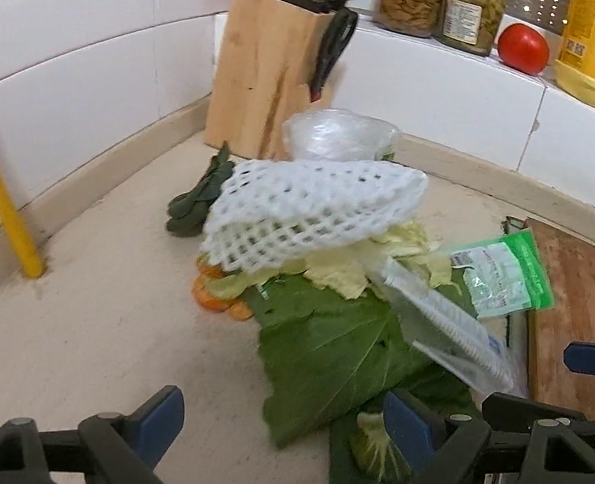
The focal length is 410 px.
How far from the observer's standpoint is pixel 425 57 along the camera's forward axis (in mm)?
455

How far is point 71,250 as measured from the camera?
346 millimetres

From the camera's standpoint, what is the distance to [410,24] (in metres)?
0.459

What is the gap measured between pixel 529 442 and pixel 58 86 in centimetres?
43.2

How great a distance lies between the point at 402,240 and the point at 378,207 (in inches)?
2.80

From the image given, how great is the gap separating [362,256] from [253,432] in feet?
0.427

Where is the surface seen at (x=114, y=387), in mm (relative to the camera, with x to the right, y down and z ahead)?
(-124, 95, 241)

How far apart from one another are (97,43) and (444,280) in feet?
1.307

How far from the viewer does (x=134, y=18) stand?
38.6 cm

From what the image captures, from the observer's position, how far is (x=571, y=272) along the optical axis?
0.350m

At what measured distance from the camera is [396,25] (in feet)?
1.540

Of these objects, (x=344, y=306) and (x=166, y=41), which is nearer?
(x=344, y=306)

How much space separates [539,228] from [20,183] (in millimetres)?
544

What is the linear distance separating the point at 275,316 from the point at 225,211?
0.068 meters

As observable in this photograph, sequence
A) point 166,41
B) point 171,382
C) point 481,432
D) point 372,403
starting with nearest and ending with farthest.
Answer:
1. point 481,432
2. point 372,403
3. point 171,382
4. point 166,41

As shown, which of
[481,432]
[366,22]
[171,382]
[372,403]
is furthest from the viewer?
[366,22]

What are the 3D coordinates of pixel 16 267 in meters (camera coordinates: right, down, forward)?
(-0.265, 0.014, 0.317)

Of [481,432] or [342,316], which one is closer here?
[481,432]

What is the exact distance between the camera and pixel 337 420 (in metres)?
0.225

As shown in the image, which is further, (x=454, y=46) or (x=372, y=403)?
(x=454, y=46)

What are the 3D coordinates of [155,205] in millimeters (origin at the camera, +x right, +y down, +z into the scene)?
(-149, -41, 410)

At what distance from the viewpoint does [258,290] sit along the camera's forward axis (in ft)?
0.843

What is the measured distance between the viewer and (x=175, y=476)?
199 mm
